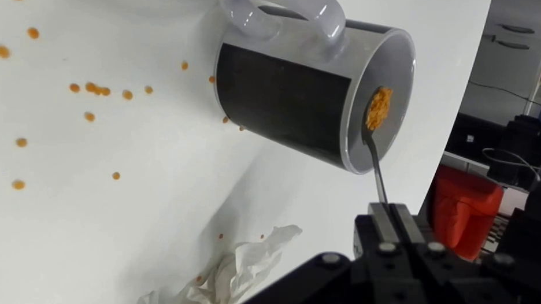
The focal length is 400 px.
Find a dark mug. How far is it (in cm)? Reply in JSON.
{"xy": [307, 60], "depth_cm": 21.2}
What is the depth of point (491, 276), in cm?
11.4
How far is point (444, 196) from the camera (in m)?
3.754
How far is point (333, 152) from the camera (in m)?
0.224
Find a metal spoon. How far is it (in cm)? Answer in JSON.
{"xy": [369, 141], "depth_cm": 24.3}
